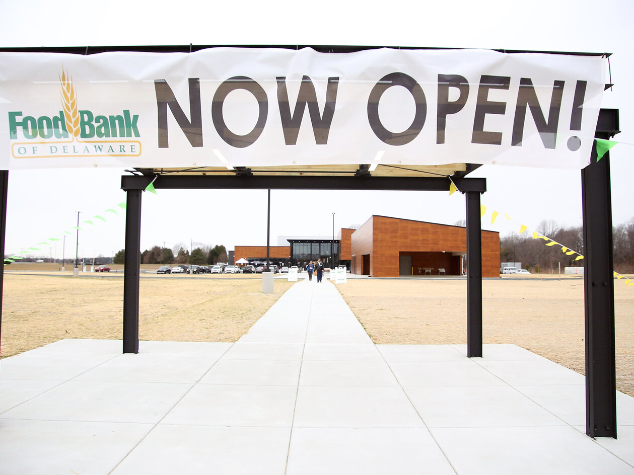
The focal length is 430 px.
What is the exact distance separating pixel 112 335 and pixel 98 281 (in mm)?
27248

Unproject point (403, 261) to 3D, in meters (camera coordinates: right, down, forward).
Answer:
(11.91, 3.39, 59.57)

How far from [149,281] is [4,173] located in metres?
33.9

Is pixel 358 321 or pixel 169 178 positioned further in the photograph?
pixel 358 321

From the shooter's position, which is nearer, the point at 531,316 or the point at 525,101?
the point at 525,101

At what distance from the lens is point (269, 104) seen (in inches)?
168

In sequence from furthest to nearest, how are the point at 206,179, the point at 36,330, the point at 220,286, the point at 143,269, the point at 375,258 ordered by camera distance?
1. the point at 143,269
2. the point at 375,258
3. the point at 220,286
4. the point at 36,330
5. the point at 206,179

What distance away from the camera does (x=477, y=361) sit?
6.86 metres

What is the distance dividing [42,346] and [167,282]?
90.8 ft

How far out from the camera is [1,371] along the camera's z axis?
5715mm

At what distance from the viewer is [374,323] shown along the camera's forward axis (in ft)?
38.2

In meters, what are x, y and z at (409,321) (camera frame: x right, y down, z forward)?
(2.63, 2.41, 12.36)

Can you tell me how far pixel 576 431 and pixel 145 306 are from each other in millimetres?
14587

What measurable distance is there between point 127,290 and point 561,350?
7.95 m

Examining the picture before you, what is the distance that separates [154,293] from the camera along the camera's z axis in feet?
73.3

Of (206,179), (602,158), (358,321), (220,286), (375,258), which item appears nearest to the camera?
(602,158)

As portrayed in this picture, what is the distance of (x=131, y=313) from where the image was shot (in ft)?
22.6

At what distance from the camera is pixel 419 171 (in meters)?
6.84

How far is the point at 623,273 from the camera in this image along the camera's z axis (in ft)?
203

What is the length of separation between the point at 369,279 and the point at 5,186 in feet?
138

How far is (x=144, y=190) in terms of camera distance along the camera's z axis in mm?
6956

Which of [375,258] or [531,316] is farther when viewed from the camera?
[375,258]

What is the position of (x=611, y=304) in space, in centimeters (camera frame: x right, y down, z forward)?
(268, 61, 402)
